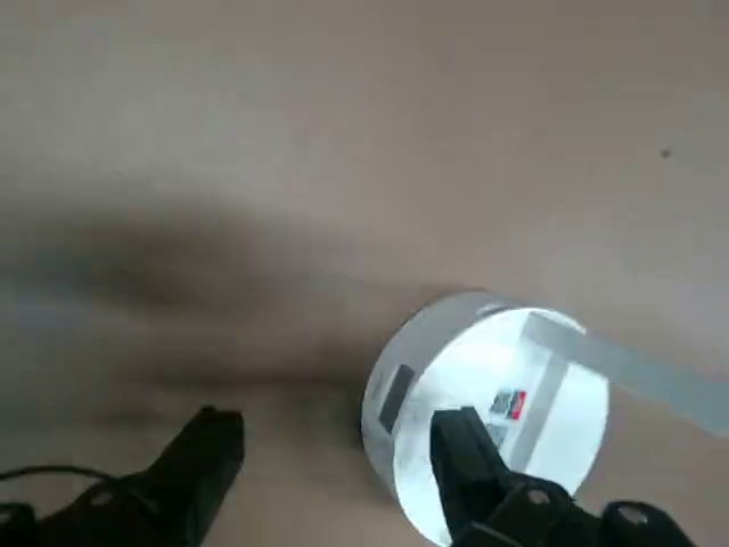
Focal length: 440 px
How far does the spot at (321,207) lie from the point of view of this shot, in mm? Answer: 184 mm.
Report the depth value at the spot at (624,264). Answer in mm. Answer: 254 mm.
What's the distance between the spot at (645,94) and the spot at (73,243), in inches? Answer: 11.1 in.
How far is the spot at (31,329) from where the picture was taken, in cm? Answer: 15.4 cm.
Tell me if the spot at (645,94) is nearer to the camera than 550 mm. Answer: Yes.
